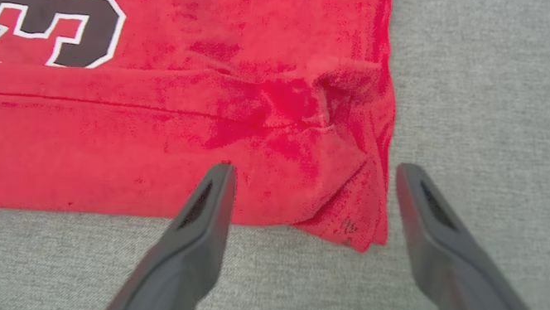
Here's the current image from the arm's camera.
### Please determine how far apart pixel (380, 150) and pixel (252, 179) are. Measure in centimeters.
5.6 cm or so.

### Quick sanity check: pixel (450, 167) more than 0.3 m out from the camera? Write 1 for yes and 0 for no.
0

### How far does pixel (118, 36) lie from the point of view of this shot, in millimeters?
204 mm.

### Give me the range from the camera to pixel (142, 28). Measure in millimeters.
204 mm from the camera.

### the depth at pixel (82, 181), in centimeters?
It's 17.8 cm away.

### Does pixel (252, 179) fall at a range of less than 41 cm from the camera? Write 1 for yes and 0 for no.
1

